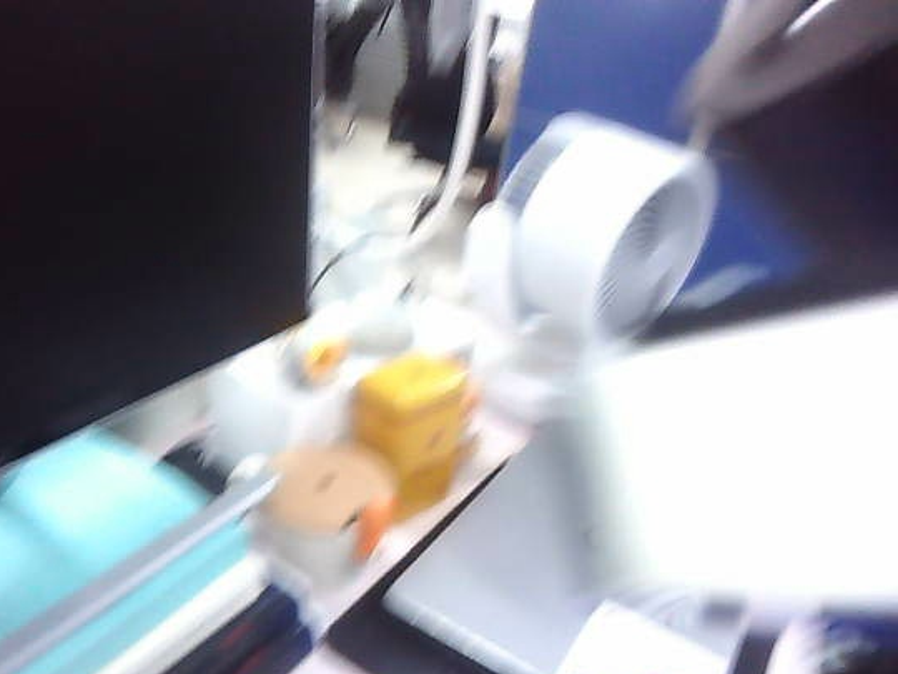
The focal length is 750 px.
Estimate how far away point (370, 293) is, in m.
0.706
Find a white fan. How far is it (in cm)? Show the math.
Position in the image: (586, 245)
Edges: (483, 371), (665, 142)
Size in the image = sqrt((665 - 483)**2 + (371 - 142)**2) = 293 px
Actual size ~ 29.3 cm
Depth = focal length * actual size / size in the image = 750 * 29.3 / 293 = 75.0 cm
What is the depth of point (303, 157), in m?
0.508
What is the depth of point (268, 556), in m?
0.584
